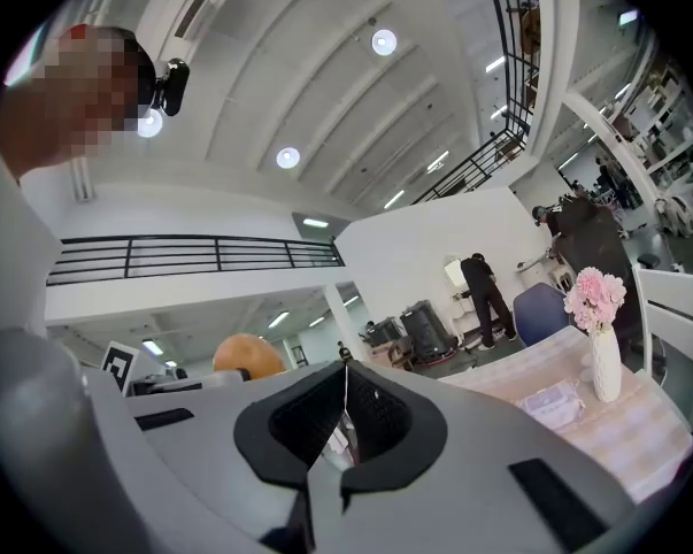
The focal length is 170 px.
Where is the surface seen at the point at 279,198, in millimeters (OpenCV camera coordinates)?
(-1822, -2162, 4336)

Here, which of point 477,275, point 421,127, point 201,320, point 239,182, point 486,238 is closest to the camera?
point 477,275

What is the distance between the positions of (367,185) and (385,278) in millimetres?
4300

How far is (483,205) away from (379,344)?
317.3 cm

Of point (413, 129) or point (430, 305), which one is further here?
point (413, 129)

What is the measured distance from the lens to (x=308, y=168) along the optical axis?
4770 millimetres

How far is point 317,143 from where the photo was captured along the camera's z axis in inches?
158.61

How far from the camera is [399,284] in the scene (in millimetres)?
3471

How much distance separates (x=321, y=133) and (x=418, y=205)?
3297 mm

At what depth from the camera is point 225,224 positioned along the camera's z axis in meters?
3.006

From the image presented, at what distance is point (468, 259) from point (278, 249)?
3.504m

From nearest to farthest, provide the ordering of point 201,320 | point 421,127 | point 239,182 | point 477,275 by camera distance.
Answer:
point 477,275 < point 201,320 < point 239,182 < point 421,127

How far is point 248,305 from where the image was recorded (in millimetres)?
3214

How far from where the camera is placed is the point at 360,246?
4.032m

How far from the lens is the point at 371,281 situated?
3875mm

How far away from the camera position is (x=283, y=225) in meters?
3.972

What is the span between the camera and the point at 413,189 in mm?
6820

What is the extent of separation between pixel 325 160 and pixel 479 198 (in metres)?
4.357

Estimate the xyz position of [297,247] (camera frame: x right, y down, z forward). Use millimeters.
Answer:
(-1135, -676, 3867)

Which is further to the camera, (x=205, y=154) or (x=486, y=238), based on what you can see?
(x=205, y=154)

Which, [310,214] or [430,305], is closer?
[430,305]

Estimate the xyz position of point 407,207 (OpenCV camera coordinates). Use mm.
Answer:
(1247, -1423, 3310)

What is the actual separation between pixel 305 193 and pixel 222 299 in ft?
13.672
